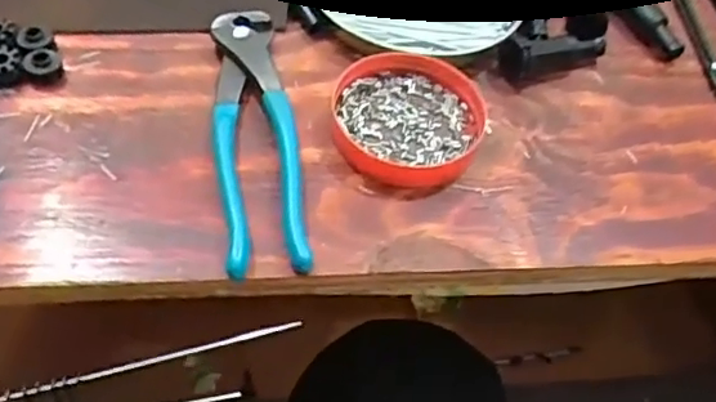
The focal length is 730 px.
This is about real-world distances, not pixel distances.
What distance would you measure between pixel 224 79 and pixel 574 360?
0.976 meters

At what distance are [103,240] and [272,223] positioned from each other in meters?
0.077

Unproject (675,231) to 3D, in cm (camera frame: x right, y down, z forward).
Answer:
(16.3, 1.5, 37.1)

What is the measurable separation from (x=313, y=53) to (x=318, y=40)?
1.2cm

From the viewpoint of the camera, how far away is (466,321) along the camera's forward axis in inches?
48.68

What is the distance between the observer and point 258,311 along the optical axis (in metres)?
1.117

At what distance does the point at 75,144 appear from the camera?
14.13 inches

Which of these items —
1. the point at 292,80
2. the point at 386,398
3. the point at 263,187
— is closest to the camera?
the point at 263,187

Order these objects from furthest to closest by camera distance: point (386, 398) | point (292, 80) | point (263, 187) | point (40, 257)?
point (386, 398)
point (292, 80)
point (263, 187)
point (40, 257)

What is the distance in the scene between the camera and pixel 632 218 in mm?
372

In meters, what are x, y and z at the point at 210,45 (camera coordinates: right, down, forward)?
(-0.083, -0.087, 0.408)

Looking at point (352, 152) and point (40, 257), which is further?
point (352, 152)

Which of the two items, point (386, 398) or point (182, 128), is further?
point (386, 398)

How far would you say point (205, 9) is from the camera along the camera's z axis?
1.355 feet

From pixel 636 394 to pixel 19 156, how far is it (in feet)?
3.408

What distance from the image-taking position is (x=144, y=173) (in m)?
0.356

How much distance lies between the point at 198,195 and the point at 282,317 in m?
0.768

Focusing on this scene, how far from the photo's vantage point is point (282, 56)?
41.5 cm

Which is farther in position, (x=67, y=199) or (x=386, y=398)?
(x=386, y=398)

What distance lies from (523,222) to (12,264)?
0.240 meters

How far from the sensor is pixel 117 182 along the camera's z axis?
0.350m

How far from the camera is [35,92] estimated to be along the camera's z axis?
377 mm

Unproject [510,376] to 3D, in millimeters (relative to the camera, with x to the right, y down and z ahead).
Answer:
(247, 285, 1175)
